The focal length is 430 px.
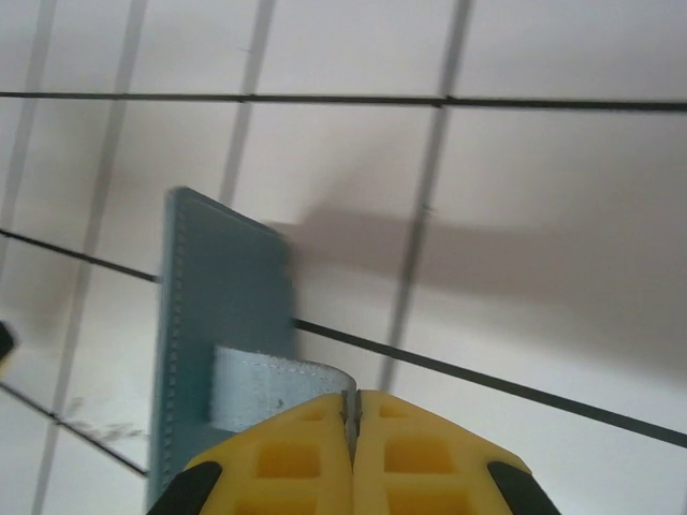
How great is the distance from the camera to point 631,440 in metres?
0.13

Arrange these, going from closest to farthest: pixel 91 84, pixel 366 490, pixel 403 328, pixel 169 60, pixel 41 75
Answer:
pixel 366 490 → pixel 403 328 → pixel 169 60 → pixel 91 84 → pixel 41 75

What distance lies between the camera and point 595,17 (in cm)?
14.4

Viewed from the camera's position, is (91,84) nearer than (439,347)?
No

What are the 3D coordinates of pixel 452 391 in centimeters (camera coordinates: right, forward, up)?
(4.0, 15.4, -4.7)

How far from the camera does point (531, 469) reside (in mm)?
141

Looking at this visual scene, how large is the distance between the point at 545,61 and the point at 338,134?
8.3cm

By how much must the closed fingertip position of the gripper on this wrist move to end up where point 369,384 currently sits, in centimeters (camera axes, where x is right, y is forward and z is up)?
(0.9, 7.6, -1.4)

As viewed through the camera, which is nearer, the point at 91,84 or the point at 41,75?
the point at 91,84

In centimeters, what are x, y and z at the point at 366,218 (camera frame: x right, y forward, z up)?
(1.0, 17.5, 1.8)

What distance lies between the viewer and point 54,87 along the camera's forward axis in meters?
0.29

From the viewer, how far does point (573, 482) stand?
0.14 m

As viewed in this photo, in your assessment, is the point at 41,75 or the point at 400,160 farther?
the point at 41,75

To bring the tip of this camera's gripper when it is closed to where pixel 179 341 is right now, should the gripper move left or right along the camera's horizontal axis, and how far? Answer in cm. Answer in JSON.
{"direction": "left", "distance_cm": 4.4}

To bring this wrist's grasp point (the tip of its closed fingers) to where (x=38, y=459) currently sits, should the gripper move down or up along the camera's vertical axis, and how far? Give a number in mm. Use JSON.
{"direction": "down", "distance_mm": 88}

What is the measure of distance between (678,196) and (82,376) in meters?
0.30

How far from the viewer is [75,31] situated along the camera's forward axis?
281 mm

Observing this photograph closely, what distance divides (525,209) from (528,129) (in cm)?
2.9

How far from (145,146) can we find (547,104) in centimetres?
20.6

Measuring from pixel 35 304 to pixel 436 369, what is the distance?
0.865 ft

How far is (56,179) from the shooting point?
27.6 centimetres

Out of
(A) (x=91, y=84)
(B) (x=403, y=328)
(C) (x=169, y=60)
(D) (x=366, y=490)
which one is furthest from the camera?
(A) (x=91, y=84)

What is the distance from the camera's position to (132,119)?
0.25 meters

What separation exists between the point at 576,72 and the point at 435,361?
113 mm

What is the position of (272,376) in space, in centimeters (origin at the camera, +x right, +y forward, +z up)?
(-1.9, 11.2, -3.0)

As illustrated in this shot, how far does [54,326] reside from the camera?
264mm

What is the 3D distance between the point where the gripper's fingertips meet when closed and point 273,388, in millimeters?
28
